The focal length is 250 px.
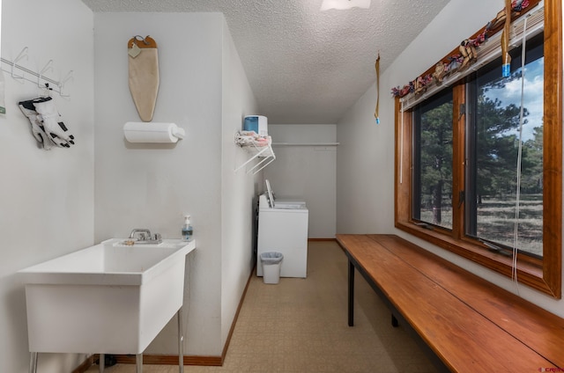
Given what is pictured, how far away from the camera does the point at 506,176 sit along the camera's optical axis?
1.39 meters

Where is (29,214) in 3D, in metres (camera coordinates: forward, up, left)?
(1.31, -0.15, 1.33)

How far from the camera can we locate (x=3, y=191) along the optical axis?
1.19m

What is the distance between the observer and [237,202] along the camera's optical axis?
2408 millimetres

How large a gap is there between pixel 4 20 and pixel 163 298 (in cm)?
157

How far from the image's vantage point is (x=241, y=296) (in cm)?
261

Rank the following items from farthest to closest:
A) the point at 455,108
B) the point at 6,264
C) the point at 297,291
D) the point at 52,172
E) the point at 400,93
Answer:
the point at 297,291
the point at 400,93
the point at 455,108
the point at 52,172
the point at 6,264

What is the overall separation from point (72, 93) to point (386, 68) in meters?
2.70

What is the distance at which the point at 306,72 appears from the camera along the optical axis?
2.73m

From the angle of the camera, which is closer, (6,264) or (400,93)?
(6,264)

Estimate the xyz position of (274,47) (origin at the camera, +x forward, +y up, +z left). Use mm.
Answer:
(2225, 1241, 67)

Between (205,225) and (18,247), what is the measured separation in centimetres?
94

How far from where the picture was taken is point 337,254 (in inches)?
168

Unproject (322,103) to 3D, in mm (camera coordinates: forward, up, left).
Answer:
(3842, 1286, -619)

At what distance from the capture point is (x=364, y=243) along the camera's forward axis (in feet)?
7.06

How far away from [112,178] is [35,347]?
40.1 inches

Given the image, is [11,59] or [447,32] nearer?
[11,59]

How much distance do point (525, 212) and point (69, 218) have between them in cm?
257

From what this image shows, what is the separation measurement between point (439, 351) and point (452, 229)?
47.3 inches

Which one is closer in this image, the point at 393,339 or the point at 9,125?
the point at 9,125

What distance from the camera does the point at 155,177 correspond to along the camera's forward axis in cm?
176

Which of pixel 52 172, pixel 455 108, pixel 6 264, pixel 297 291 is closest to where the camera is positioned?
pixel 6 264

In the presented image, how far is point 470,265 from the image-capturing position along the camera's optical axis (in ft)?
4.83
